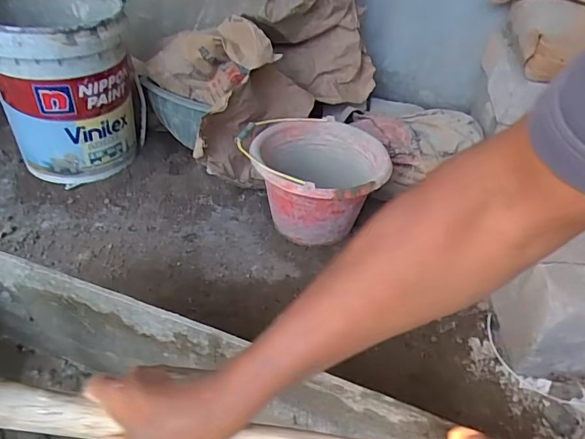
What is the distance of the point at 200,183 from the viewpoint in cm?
113.4

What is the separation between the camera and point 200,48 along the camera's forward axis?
1.025 m

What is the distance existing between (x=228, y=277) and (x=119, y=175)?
0.449 m

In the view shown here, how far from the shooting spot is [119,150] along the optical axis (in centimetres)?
112.4

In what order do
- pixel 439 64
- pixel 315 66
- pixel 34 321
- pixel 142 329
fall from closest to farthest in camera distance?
pixel 142 329
pixel 34 321
pixel 315 66
pixel 439 64

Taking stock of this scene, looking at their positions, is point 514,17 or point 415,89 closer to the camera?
point 514,17

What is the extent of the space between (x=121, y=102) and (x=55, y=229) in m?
0.319

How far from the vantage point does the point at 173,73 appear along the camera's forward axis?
3.526 ft

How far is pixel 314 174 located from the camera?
1.116 meters

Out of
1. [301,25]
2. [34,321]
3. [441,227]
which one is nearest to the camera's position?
[441,227]

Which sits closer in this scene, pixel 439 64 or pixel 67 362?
pixel 67 362

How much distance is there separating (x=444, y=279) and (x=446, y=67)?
1.267 metres

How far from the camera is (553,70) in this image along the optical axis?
1.044m

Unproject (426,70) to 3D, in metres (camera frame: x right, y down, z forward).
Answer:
(0.412, -0.458, 1.427)

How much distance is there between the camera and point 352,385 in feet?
1.610

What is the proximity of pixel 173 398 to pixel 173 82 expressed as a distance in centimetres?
90.6

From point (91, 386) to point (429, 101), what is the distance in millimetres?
1357

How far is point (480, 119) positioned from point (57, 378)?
1.119m

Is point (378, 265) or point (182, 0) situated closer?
point (378, 265)

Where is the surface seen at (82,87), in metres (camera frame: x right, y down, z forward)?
(-0.436, -0.273, 0.964)

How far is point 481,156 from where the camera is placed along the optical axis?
0.298 m

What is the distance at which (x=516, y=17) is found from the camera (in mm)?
1182

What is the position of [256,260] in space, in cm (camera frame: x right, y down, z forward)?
(-7.5, 8.6, 98.3)
